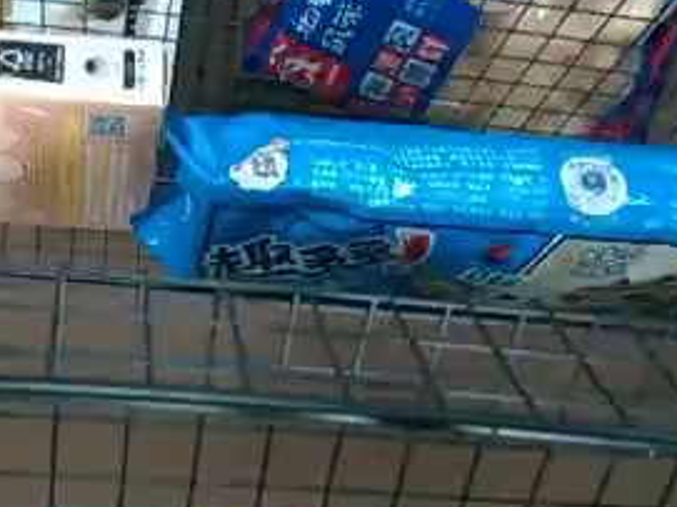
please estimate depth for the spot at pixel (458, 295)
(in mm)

about 348 mm

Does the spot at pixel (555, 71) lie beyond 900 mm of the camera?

no

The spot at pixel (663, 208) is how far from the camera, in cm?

about 33.2 cm

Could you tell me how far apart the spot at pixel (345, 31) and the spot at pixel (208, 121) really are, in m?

about 0.149 m

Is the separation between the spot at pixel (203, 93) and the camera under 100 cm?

yes

